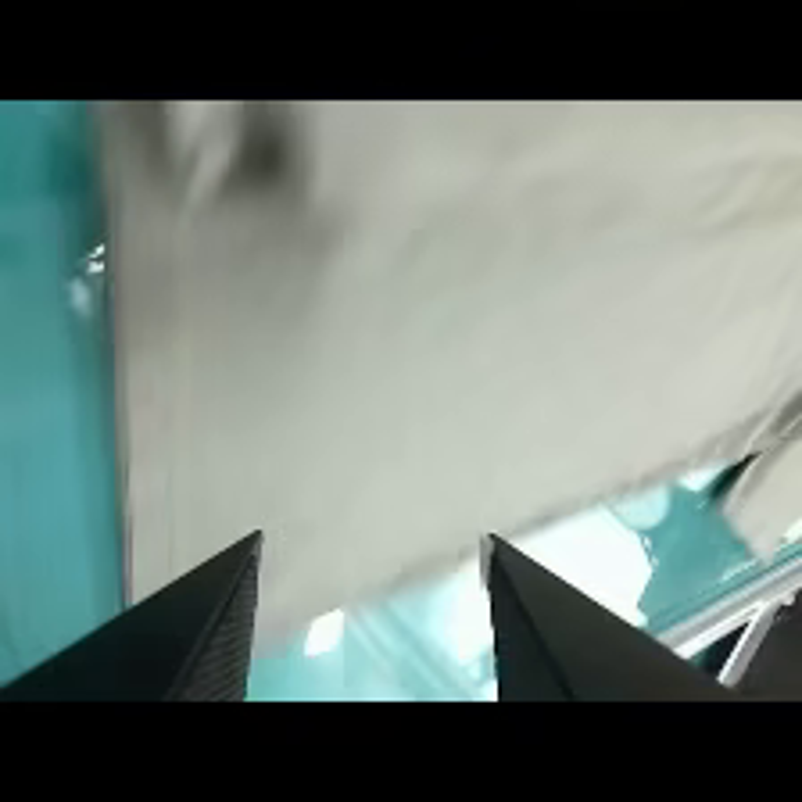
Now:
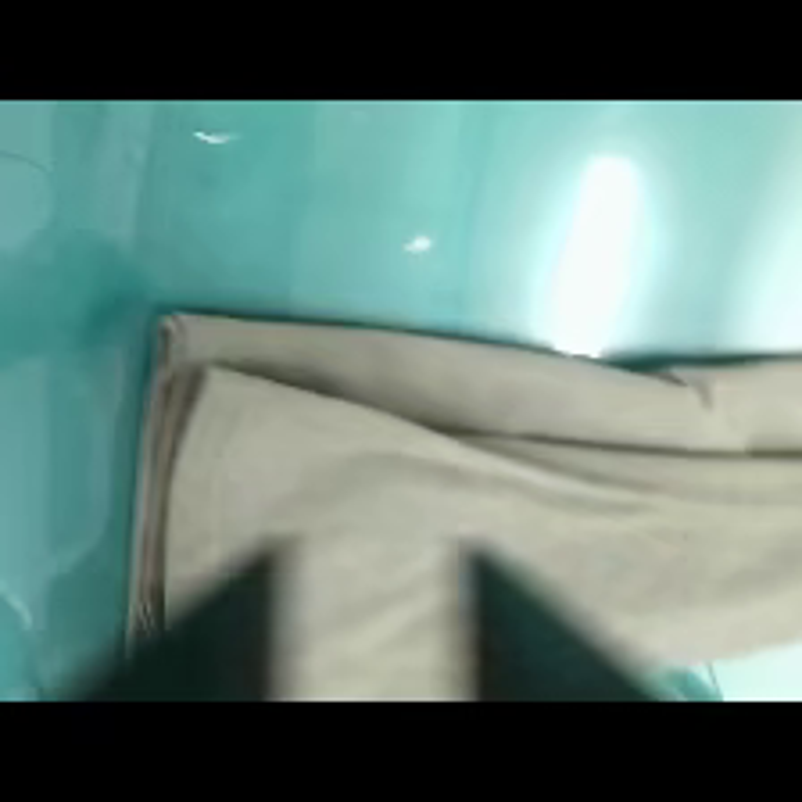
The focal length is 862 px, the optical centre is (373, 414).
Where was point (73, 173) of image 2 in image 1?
out of view
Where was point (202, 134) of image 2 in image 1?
out of view
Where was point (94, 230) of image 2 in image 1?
out of view
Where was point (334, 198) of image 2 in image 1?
out of view
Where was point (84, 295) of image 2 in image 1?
out of view
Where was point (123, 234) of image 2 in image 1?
out of view
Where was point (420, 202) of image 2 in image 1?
out of view
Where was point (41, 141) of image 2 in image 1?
out of view
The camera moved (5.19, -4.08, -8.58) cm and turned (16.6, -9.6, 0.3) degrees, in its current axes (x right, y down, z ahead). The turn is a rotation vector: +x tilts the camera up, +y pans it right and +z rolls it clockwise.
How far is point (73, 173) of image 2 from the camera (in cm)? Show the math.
Match in image 1: out of view, so can't triangulate
Depth ≈ 24.4 cm
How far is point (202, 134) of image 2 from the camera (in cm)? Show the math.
Match in image 1: out of view, so can't triangulate
Depth ≈ 25.6 cm
